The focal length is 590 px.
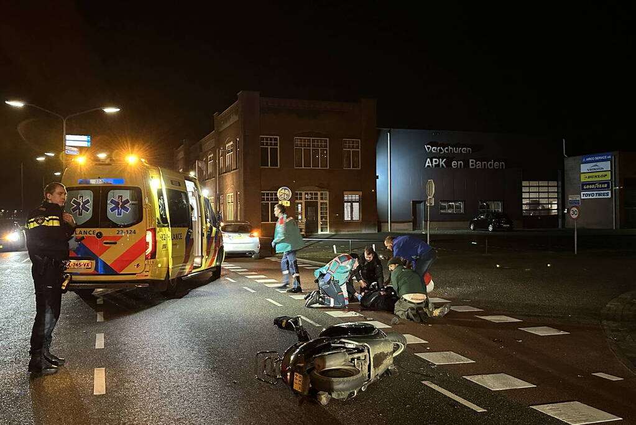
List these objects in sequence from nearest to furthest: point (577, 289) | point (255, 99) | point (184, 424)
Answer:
point (184, 424), point (577, 289), point (255, 99)

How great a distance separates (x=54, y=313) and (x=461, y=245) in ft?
82.4

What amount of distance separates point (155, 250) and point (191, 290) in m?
2.67

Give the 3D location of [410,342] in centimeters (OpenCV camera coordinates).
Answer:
(126, 178, 814)

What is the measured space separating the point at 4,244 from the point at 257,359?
25697 mm

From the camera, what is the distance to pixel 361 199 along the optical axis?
153 feet

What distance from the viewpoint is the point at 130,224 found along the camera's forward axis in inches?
432

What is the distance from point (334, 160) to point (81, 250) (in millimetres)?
35737

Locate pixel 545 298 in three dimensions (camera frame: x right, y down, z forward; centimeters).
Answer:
(478, 180, 1248)

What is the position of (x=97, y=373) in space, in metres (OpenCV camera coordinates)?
(-2.41, 1.75, 6.49)

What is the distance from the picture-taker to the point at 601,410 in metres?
5.38

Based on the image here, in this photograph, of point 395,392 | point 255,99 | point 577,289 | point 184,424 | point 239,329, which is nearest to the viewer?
point 184,424

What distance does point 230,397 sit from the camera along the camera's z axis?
5.62m

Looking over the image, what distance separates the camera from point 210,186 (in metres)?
58.0

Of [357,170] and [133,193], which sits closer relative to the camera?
[133,193]

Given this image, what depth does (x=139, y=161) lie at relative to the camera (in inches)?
441

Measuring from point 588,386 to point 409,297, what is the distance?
3847 millimetres

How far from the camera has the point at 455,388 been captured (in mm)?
6000

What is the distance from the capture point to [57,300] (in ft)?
21.8

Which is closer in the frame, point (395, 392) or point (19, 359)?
point (395, 392)

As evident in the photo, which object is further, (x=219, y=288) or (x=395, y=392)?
(x=219, y=288)

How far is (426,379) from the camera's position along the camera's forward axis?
6.33 metres

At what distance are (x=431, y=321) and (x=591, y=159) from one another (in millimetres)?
50754
